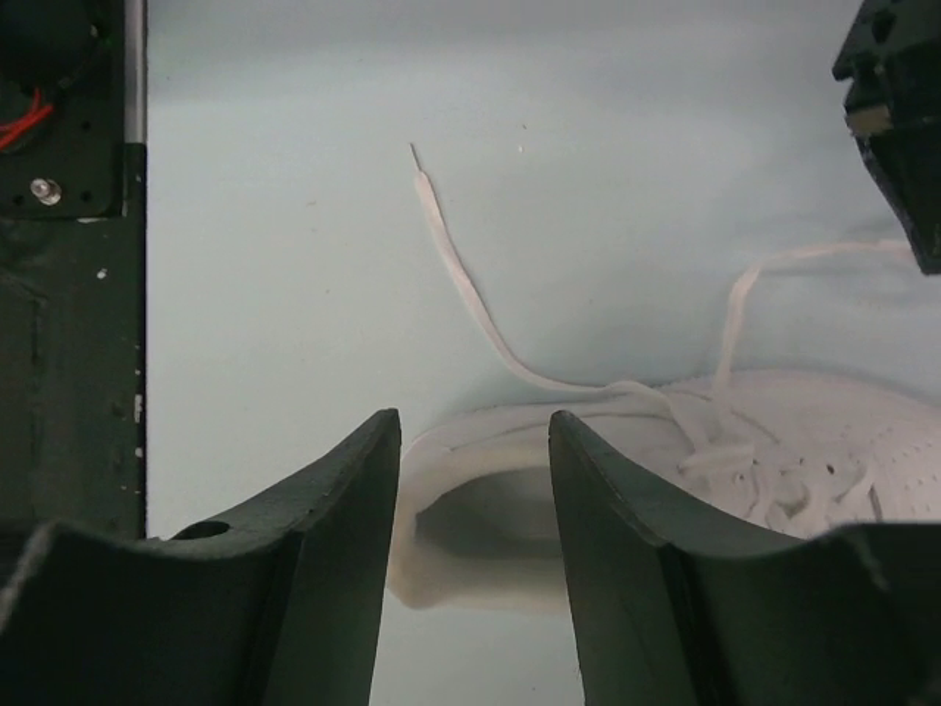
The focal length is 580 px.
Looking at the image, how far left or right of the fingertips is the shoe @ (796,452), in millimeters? Right: 130 mm
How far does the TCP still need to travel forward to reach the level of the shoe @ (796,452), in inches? 1.3 in
